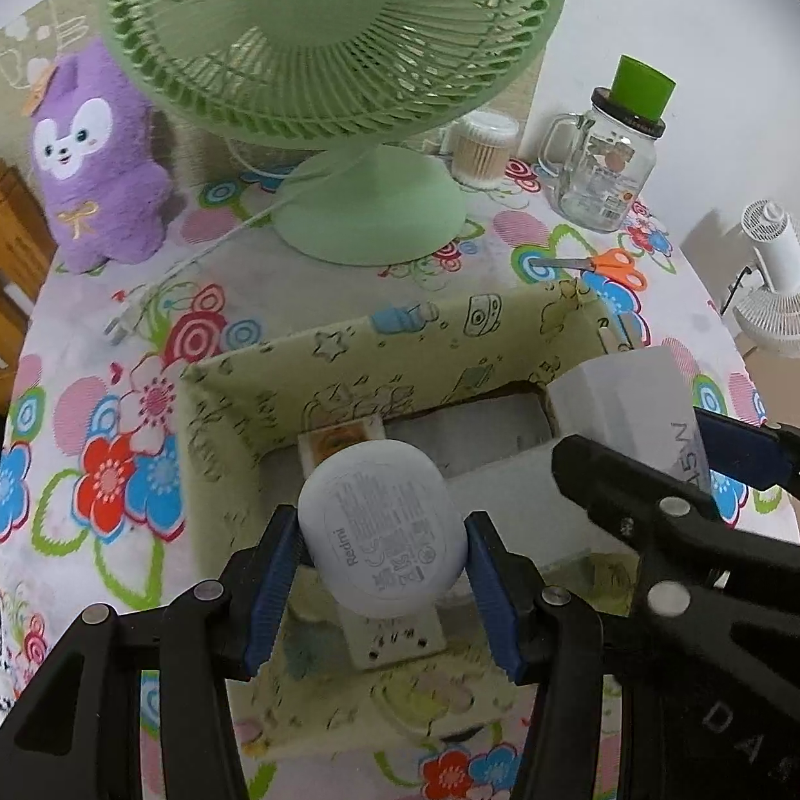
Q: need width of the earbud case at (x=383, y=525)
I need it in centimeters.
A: 4.3 centimeters
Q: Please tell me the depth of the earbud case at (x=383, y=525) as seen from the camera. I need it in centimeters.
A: 10.6 centimeters
